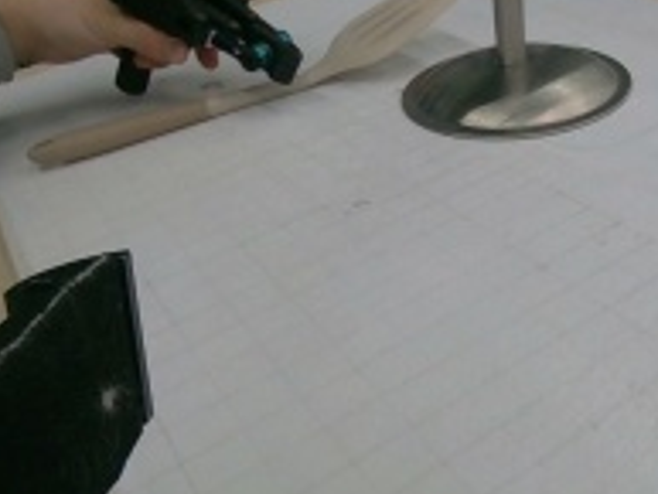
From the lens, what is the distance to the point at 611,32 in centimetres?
52.3

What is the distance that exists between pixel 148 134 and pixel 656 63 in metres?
0.34

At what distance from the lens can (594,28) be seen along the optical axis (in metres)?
0.53

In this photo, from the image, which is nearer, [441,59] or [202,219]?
[202,219]

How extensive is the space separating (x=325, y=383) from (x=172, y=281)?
0.11 metres

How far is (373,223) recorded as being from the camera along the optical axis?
36.5cm

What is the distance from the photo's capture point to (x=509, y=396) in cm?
25.6

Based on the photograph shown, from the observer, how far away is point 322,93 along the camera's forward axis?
1.698 feet

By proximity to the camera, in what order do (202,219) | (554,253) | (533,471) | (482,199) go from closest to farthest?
1. (533,471)
2. (554,253)
3. (482,199)
4. (202,219)

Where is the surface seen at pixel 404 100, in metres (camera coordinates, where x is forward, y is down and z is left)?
(0.475, -0.094, -0.050)

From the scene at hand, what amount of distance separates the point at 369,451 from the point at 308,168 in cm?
21.1

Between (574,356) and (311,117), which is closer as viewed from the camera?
(574,356)

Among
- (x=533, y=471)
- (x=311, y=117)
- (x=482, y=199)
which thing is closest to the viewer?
(x=533, y=471)

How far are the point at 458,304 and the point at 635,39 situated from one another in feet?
1.02

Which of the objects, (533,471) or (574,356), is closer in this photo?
(533,471)

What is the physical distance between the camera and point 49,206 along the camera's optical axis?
455mm

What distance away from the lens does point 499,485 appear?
22.7cm

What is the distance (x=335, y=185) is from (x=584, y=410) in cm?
20.2

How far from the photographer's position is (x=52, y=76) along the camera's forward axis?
2.191 ft

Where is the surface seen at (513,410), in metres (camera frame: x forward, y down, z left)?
(0.250, 0.057, -0.064)

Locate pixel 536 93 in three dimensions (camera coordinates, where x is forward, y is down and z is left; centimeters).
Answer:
(43.8, -9.3, -12.7)

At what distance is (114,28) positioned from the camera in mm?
512

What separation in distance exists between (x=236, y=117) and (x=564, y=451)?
348 mm
